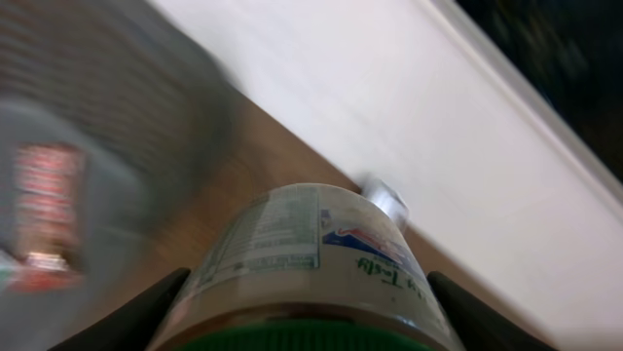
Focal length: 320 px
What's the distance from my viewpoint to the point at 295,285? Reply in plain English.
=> Somewhere near 58 millimeters.
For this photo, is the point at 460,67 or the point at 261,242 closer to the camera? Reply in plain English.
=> Should be the point at 261,242.
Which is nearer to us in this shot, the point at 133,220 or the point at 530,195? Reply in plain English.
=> the point at 133,220
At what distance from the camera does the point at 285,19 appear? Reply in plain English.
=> Somewhere near 509 millimeters.
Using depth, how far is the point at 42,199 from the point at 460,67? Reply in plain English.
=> Around 588 millimeters.
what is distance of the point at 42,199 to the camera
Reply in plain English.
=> Estimated at 377 millimeters.
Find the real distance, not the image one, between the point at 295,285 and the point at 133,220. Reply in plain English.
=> Roughly 444 millimeters in a straight line.
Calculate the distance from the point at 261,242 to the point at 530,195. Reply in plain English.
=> roughly 672 millimeters
